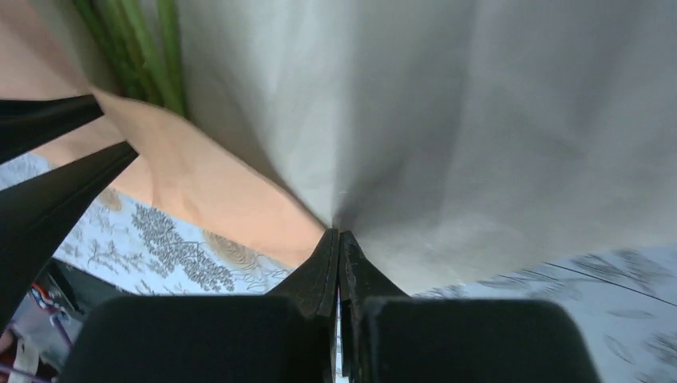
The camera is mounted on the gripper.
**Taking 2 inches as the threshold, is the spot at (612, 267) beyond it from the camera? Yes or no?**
yes

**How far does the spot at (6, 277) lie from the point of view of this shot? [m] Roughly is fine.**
Somewhere near 0.12 metres.

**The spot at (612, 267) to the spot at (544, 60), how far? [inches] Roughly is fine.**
About 3 inches.

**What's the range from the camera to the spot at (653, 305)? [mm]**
The camera is 110 millimetres from the spot at (653, 305).

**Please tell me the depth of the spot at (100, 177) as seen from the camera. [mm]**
151 millimetres, roughly.

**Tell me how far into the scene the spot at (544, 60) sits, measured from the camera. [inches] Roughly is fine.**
The spot at (544, 60) sits about 4 inches away.

